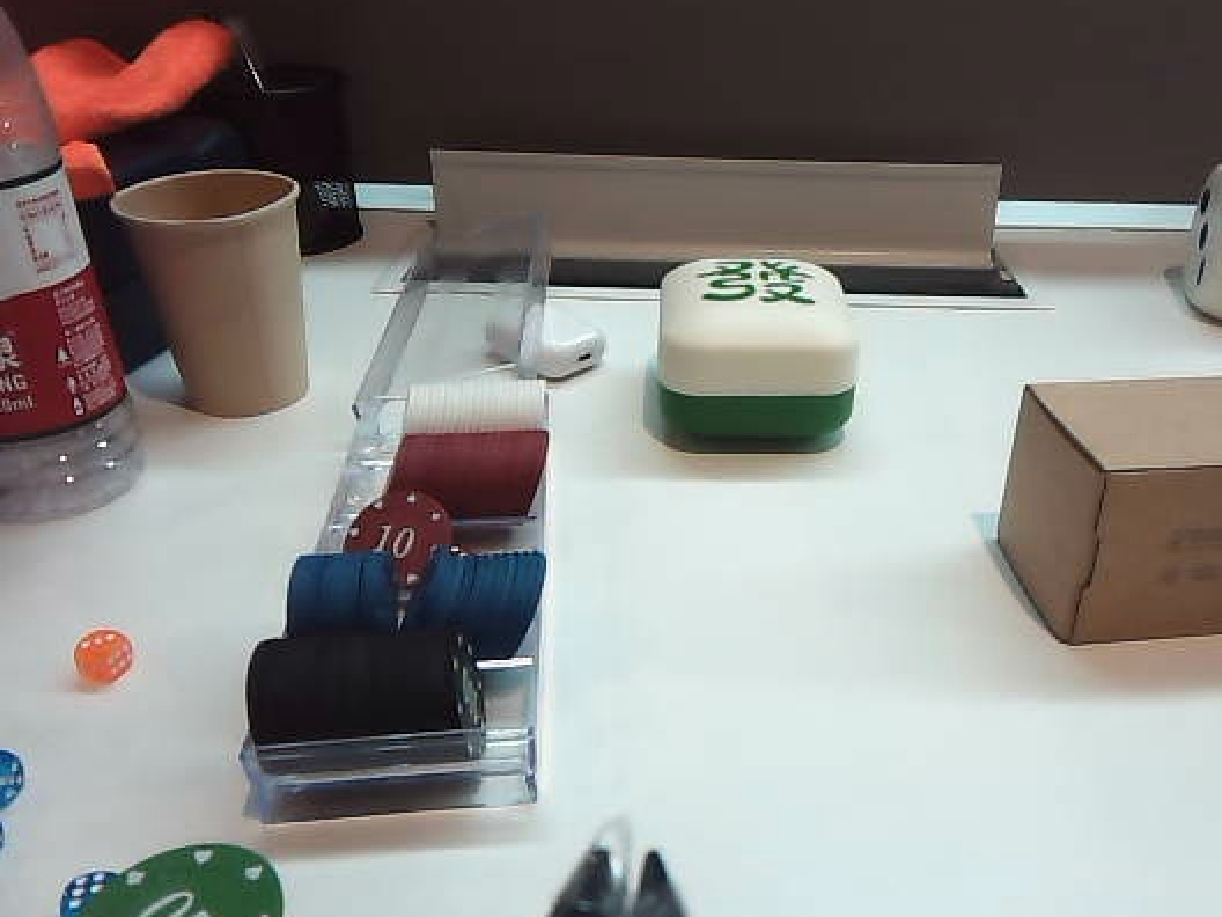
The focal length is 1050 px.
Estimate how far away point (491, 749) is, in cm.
28.7
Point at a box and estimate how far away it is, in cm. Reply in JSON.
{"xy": [1179, 505], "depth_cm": 33.4}
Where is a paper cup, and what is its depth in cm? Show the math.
Location: (211, 232)
Endpoints: (203, 172), (216, 415)
Size in pixels = √((216 - 203)² + (415 - 172)²) = 243 px
Physical size ≈ 10.9 cm
Distance from the camera = focal length · physical size / size in pixels = 1050 · 10.9 / 243 = 47.1 cm
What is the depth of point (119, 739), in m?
0.310
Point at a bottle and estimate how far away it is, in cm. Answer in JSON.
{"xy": [52, 452], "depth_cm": 39.4}
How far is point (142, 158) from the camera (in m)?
0.508
